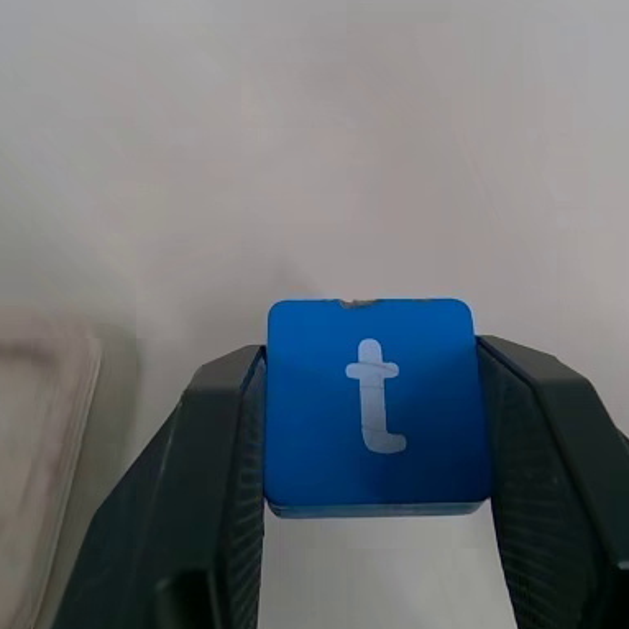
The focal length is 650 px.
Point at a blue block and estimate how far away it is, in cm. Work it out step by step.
Pixel: (373, 385)
Opposite edges: (375, 303), (378, 513)
Size in pixels = √((378 - 375)² + (513 - 303)²) = 210 px
Actual size ≈ 3.2 cm
Depth = focal length · actual size / size in pixels = 650 · 3.2 / 210 = 9.9 cm
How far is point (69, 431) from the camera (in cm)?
12.2
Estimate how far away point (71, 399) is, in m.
0.13
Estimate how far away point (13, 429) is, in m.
0.12
